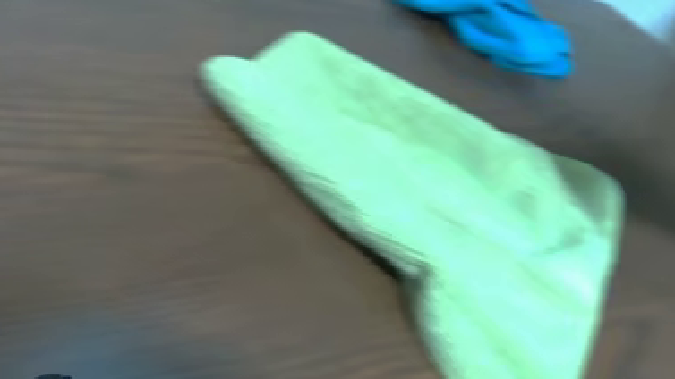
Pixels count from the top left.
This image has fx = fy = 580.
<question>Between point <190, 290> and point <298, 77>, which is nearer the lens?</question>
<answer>point <190, 290></answer>
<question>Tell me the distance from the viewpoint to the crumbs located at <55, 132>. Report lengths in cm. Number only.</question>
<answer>not in the image</answer>
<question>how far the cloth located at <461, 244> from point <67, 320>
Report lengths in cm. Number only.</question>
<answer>23.4</answer>
